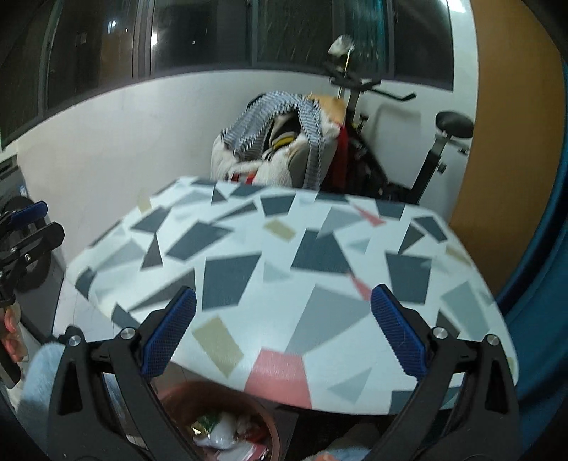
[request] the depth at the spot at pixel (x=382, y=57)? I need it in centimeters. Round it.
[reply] The spot at pixel (x=382, y=57) appears at a camera distance of 118 cm.
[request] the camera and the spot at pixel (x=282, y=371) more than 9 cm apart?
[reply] Yep
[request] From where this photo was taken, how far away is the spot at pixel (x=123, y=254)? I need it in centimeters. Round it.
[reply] In this image, the depth of the spot at pixel (x=123, y=254) is roughly 41 cm.
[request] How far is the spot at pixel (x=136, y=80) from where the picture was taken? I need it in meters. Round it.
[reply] The spot at pixel (x=136, y=80) sits 0.84 m from the camera.
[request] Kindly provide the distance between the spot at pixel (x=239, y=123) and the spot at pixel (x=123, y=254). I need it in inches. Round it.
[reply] The estimated distance from the spot at pixel (x=123, y=254) to the spot at pixel (x=239, y=123) is 34 in.
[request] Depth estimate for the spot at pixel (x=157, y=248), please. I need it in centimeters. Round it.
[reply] The distance from the camera to the spot at pixel (x=157, y=248) is 43 cm.
